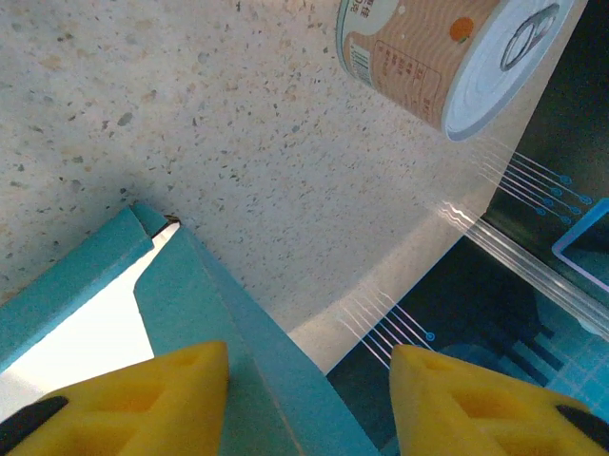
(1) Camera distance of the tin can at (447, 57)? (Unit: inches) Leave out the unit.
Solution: 5.1
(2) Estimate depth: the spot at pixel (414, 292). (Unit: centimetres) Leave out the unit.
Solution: 84.0
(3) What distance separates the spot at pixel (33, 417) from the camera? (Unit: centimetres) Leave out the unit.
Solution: 5.8
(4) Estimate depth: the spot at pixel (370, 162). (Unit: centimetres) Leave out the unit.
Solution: 26.8
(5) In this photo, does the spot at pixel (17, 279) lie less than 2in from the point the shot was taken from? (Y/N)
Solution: N.
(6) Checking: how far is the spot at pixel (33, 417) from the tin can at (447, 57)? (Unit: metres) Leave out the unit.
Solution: 0.148
